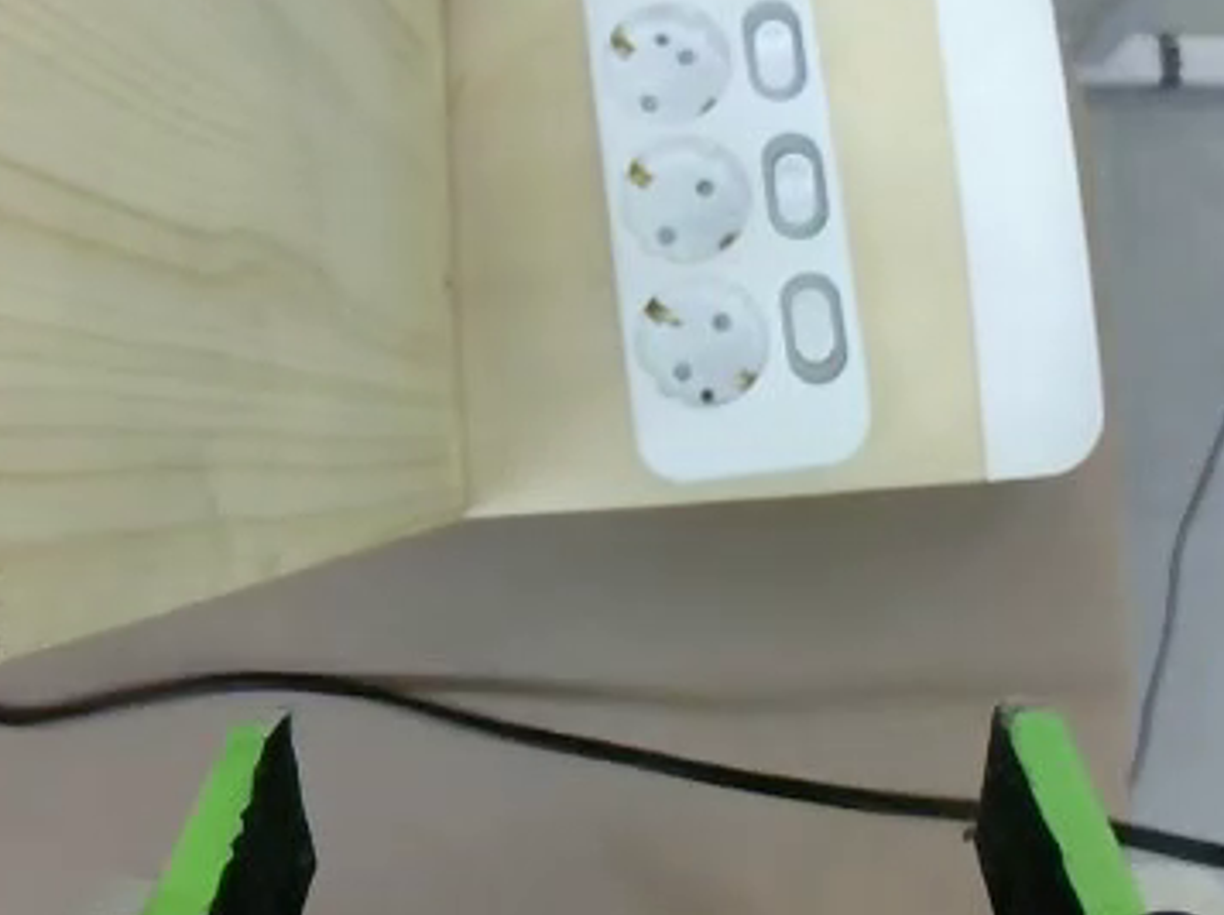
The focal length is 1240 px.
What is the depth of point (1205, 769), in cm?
129.5
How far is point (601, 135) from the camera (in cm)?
36.4
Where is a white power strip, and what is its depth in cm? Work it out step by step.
Location: (718, 190)
Edge pixels: (608, 199), (837, 173)
Size in the image = sqrt((837 - 608)^2 + (199 - 173)^2) = 230 px
Physical size ≈ 6.8 cm
Depth = focal length * physical size / size in the image = 1240 * 6.8 / 230 = 36.7 cm
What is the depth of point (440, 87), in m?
0.40
